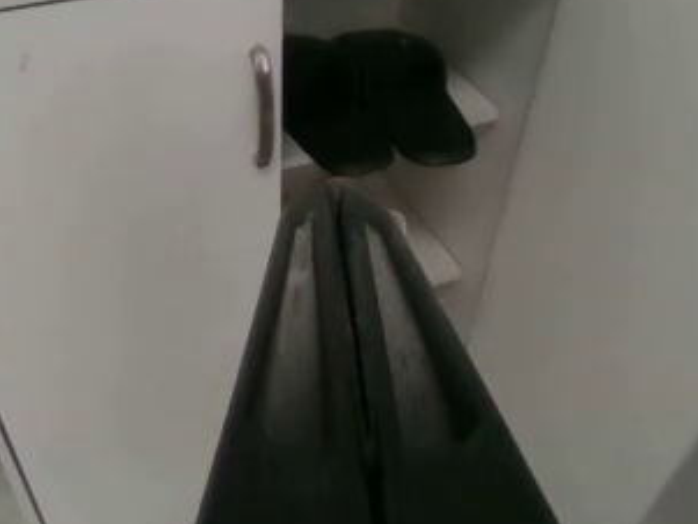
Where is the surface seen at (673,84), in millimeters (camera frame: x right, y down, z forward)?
(219, -121, 540)

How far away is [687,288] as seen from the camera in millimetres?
584

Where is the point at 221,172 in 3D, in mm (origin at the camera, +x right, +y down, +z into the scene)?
(-89, -62, 520)

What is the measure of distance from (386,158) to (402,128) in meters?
0.041

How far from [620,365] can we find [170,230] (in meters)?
0.397

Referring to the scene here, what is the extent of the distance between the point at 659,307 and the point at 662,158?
11.8cm

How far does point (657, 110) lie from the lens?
558mm

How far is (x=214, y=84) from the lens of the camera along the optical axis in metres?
0.471

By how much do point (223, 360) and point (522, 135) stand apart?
13.00 inches

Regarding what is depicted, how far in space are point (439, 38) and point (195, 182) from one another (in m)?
0.376

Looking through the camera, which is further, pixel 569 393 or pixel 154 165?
pixel 569 393

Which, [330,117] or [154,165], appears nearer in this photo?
[154,165]

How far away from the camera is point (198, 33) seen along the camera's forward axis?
1.451 ft

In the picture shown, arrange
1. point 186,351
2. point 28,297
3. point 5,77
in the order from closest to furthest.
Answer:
1. point 5,77
2. point 28,297
3. point 186,351

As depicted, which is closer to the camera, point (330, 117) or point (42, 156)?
point (42, 156)

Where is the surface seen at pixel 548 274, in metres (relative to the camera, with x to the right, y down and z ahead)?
(0.180, 0.011, 0.720)

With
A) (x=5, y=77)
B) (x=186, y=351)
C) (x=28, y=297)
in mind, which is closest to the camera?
(x=5, y=77)

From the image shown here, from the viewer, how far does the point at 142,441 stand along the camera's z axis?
68.0cm

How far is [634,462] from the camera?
2.293 feet

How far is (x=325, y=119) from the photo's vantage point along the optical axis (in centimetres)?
65.7

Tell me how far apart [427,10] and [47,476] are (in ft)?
1.914

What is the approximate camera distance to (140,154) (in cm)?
47.8

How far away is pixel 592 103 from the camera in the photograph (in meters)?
0.610
